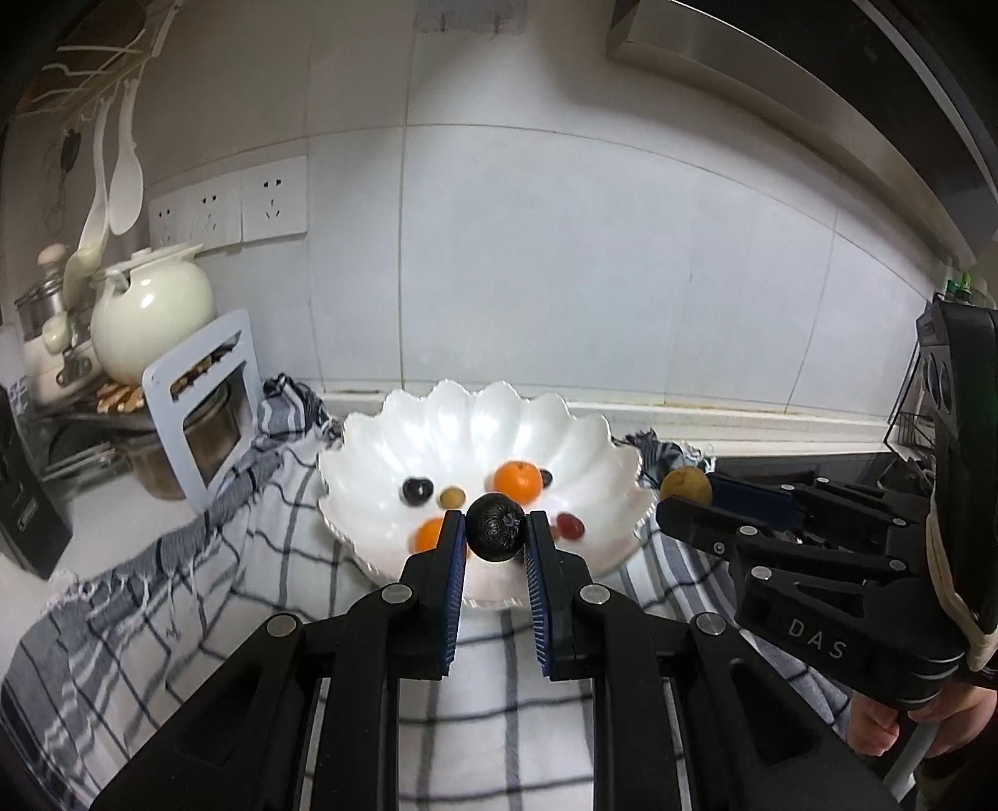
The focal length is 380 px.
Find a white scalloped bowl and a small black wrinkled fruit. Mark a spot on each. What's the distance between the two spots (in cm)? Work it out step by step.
White scalloped bowl: pixel (452, 437), depth ~ 41.8 cm
Small black wrinkled fruit: pixel (493, 522), depth ~ 11.9 cm
Gap in the image plane ~ 4.8 cm
Depth gap = 41.8 - 11.9 = 29.9 cm
Straight-line distance = sqrt(gap in the image plane**2 + depth gap**2) = sqrt(4.8**2 + 29.9**2) = 30.3 cm
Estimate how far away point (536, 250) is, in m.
0.378
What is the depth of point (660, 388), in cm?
47.4
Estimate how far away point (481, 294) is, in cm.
40.4
